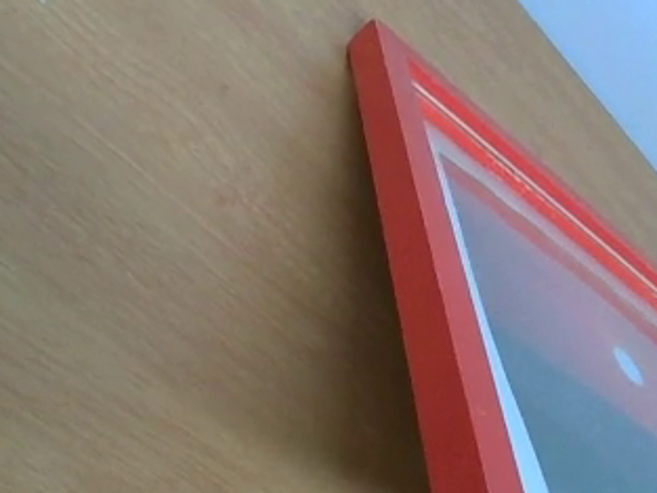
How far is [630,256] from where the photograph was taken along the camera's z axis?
0.57 metres

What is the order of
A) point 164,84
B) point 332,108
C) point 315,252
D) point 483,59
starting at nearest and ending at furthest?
1. point 164,84
2. point 315,252
3. point 332,108
4. point 483,59

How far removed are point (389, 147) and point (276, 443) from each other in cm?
14.5

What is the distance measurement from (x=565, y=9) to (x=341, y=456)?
40.4cm

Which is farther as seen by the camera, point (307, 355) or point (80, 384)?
point (307, 355)

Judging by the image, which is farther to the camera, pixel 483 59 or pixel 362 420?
pixel 483 59

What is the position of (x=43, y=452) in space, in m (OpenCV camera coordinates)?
(-0.096, 0.069, 0.264)

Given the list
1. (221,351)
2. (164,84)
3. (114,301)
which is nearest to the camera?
(114,301)

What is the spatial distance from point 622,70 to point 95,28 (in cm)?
43.5

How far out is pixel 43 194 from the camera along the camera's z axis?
0.30 meters

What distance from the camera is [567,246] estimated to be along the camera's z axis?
52.6cm

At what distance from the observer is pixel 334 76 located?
0.44 meters

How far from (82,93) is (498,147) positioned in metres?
0.26

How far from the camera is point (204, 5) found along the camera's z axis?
1.276 ft

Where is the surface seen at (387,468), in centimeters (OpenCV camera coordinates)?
(2.7, 10.2, 37.2)

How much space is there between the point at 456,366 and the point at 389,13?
0.898 feet

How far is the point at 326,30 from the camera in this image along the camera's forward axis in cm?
44.7

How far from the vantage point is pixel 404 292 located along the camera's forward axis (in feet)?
1.07

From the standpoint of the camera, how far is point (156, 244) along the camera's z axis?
32.5cm

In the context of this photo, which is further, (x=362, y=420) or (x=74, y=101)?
(x=362, y=420)

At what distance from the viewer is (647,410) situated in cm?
46.2

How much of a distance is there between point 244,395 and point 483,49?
322mm

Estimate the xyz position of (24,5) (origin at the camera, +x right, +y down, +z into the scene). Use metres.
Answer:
(-0.118, -0.094, 0.319)
